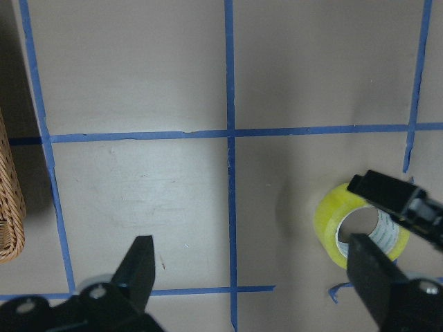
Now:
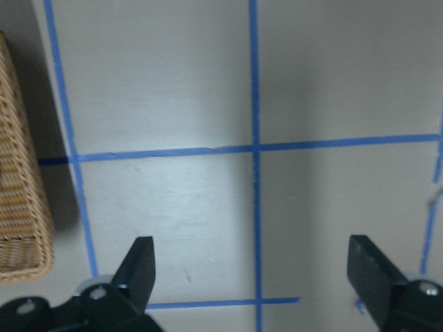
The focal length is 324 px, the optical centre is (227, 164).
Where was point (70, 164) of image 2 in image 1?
[42, 145]
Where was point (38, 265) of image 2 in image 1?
[9, 247]
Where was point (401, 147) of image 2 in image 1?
[375, 136]
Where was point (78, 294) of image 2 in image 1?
on the gripper
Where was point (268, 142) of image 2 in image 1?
[244, 127]
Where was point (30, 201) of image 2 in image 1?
[1, 180]
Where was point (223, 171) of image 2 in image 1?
[198, 155]
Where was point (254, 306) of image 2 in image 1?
[229, 294]
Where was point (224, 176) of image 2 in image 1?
[199, 160]
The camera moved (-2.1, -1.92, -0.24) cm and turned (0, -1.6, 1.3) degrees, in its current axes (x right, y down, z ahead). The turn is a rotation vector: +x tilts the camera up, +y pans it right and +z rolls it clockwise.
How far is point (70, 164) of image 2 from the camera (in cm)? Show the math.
In image 1: (42, 145)
Lens distortion: small
Without the rotation = (42, 145) rotated by (0, 1.6, -1.3) degrees = (53, 149)
Disparity in x = 53 − 70 = -17 px
Pixels from centre = 53 − 227 = -174 px
Depth = (focal length × move right − pixels from centre × move ahead) / disparity = (324 × (-2.1) − (-174) × (-0.24)) / (-17) = (-680.4 − 41.76) / (-17) = -722.16 / (-17) = 42.5 cm
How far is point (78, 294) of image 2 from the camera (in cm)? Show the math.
In image 1: it moves with the camera, so can't triangulate
Depth by eye ≈ 10.0 cm
